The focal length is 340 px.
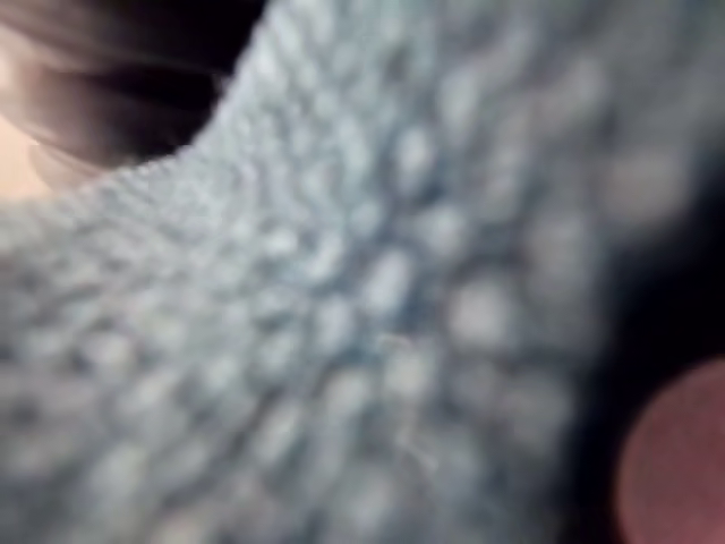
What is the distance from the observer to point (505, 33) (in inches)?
2.12

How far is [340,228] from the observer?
0.073 m

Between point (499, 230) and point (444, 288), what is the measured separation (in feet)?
0.035

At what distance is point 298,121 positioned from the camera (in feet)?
0.281

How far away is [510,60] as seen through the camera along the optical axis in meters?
0.055

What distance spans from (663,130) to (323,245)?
6.0cm

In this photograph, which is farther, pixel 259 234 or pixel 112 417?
pixel 259 234

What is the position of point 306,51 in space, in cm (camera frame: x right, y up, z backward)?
(-1.1, 5.5, -8.0)

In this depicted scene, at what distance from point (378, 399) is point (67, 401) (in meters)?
0.042

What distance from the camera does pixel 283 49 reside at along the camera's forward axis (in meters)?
0.086

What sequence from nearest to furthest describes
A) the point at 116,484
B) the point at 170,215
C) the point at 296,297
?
the point at 116,484 → the point at 296,297 → the point at 170,215

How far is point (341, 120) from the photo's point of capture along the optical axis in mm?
74

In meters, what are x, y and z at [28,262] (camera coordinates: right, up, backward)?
(-0.067, 0.005, -0.070)

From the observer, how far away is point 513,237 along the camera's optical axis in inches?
1.80

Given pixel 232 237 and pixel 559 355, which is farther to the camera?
pixel 232 237

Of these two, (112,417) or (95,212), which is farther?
(95,212)

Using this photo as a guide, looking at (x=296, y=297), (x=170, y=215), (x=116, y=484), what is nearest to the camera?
(x=116, y=484)

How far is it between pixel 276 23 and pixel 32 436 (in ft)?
0.320

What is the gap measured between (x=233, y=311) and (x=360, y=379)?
0.118 feet

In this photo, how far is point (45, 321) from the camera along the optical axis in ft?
0.172

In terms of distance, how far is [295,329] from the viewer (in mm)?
71

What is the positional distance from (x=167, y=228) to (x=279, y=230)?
0.150ft

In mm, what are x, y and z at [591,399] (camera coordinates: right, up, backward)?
(28, -14, -40)
